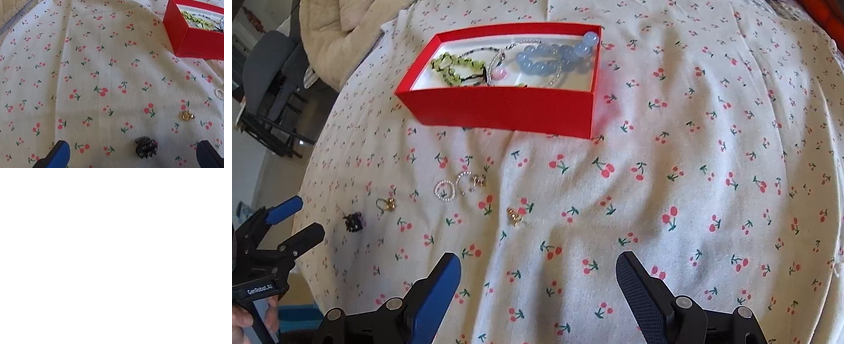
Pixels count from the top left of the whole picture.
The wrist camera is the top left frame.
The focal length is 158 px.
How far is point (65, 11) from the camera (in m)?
0.291
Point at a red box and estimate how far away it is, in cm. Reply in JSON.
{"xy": [216, 47], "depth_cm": 21.0}
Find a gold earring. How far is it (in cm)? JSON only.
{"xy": [186, 115], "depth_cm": 18.9}
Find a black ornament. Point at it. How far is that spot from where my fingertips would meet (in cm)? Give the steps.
Where the fingertips would meet: pixel (131, 140), depth: about 13.1 cm
Black ornament: pixel (146, 147), depth: about 16.6 cm
Forward = object depth - fingertip depth = 16.6 - 13.1 = 3.5 cm
Right of the fingertips: about 1.5 cm
Down from the fingertips: about 1.8 cm
Total distance = sqrt(forward^2 + right^2 + down^2) = sqrt(3.5^2 + 1.5^2 + 1.8^2) = 4.2 cm
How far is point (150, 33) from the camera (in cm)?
23.6
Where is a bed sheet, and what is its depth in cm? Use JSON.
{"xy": [93, 60], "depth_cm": 22.1}
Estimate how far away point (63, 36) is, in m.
0.257
